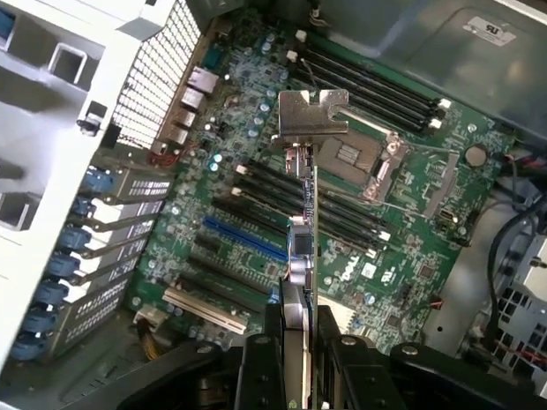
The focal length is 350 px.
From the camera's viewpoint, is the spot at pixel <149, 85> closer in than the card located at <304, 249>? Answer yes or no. No
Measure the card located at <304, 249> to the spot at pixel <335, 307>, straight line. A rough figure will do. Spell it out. Two hundred fifteen millimetres
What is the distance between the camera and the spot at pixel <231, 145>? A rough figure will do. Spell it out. Three hundred thirty-eight millimetres
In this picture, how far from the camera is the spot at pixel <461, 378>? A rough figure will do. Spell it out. Eighty-six millimetres
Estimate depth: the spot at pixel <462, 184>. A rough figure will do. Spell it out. Three hundred thirty-seven millimetres
